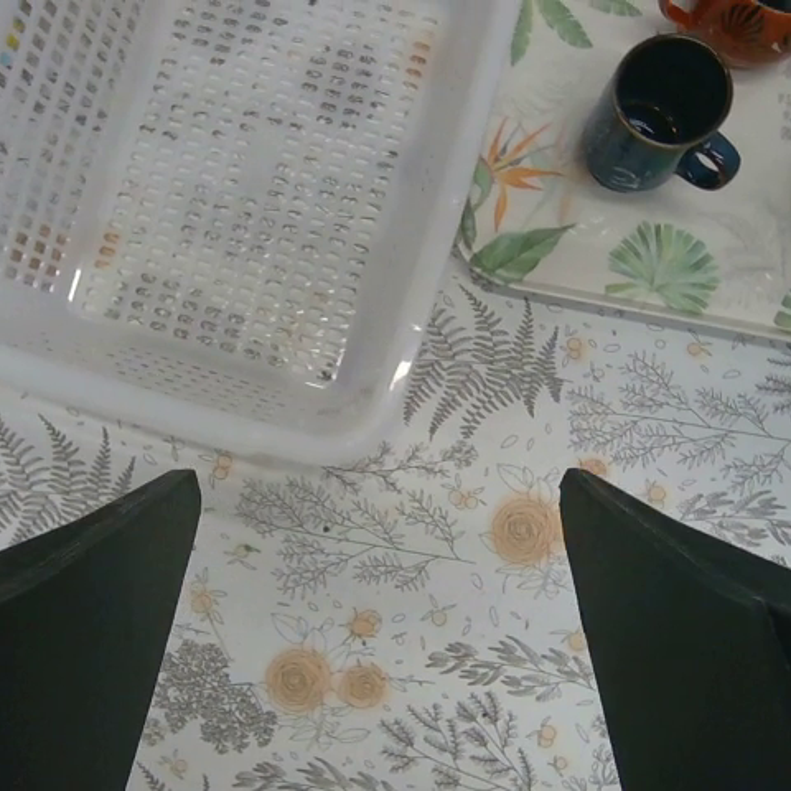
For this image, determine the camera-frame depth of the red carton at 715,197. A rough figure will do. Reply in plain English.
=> I don't see the red carton anywhere in the frame.
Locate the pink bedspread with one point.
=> I don't see the pink bedspread anywhere in the frame.
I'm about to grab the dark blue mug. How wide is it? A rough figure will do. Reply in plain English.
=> In reality, the dark blue mug is 3 in wide.
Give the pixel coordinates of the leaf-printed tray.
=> 646,271
